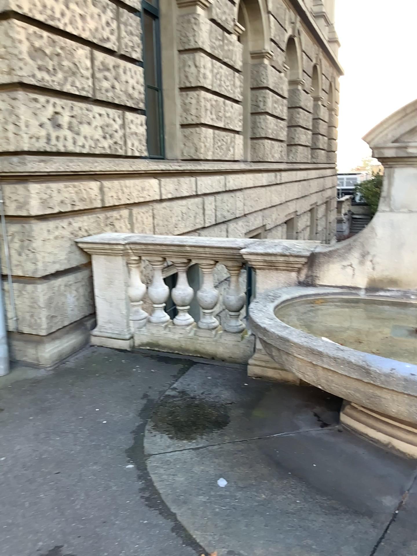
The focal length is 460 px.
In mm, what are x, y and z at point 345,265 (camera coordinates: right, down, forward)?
(1000, -50, 3344)

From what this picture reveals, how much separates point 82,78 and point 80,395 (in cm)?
281

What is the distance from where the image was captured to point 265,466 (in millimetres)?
2611

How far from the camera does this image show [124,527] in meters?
2.19

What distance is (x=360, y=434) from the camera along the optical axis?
2877 mm

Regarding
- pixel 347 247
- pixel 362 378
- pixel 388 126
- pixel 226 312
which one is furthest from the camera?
pixel 226 312

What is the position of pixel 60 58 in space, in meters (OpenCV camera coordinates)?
(-1.26, -1.82, 3.94)

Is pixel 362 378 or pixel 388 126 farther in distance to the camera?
pixel 388 126

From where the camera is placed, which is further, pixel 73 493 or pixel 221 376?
pixel 221 376

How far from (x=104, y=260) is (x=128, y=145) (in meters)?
1.47

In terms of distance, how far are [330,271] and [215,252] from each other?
98cm

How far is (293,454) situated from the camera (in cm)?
270

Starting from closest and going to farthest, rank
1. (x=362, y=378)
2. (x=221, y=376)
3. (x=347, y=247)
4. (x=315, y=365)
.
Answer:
(x=362, y=378) → (x=315, y=365) → (x=347, y=247) → (x=221, y=376)

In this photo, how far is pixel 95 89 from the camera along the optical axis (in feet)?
14.5

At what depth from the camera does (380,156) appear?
298cm

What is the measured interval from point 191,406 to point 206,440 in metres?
0.46

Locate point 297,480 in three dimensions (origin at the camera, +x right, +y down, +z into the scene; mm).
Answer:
(488, 1130, 2500)

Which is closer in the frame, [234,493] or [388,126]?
[234,493]

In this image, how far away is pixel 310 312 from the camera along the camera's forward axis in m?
3.71

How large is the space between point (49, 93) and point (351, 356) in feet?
10.7

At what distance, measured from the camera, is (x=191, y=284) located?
4133 millimetres

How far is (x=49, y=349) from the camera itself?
3977 mm

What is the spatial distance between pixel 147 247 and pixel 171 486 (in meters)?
2.17
